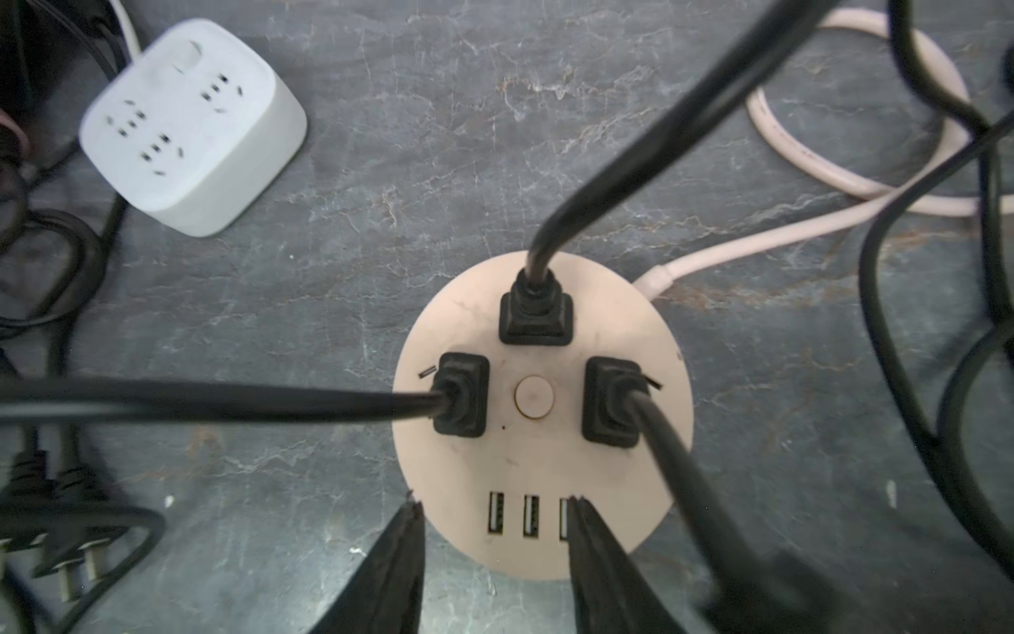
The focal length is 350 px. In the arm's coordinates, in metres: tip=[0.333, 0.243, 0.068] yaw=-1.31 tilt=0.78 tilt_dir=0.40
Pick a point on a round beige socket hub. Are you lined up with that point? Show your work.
Round beige socket hub: at (527, 461)
Where the gripper would land if lowered vertically: (508, 499)
Gap right in the image ≈ 0.007 m
Gap up in the image ≈ 0.012 m
Image right, in the arm's axes = (cos(yaw), sin(yaw)) = (cos(-1.31), sin(-1.31)) = (0.258, -0.966)
Image up, in the arm's axes = (-sin(yaw), cos(yaw)) = (0.966, 0.258)
Move = gap right × image right + gap up × image up = 0.007 × (0.258, -0.966) + 0.012 × (0.966, 0.258) = (0.013, -0.004) m
Target = tip + move = (0.333, 0.243) + (0.013, -0.004) = (0.346, 0.239) m
Distance to move = √(0.013² + (-0.004)²) = 0.014 m
Lined up (within 0.02 m)? 0.014 < 0.02, so yes
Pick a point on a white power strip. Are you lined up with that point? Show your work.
White power strip: at (192, 126)
Where the gripper would land if lowered vertically: (508, 499)
Gap right in the image ≈ -0.162 m
Gap up in the image ≈ 0.159 m
Image right, in the arm's axes = (cos(yaw), sin(yaw)) = (cos(-1.31), sin(-1.31)) = (0.258, -0.966)
Image up, in the arm's axes = (-sin(yaw), cos(yaw)) = (0.966, 0.258)
Move = gap right × image right + gap up × image up = -0.162 × (0.258, -0.966) + 0.159 × (0.966, 0.258) = (0.112, 0.198) m
Target = tip + move = (0.333, 0.243) + (0.112, 0.198) = (0.445, 0.441) m
Distance to move = √(0.112² + 0.198²) = 0.227 m
Lined up (within 0.02 m)? 0.227 ≥ 0.02, so no
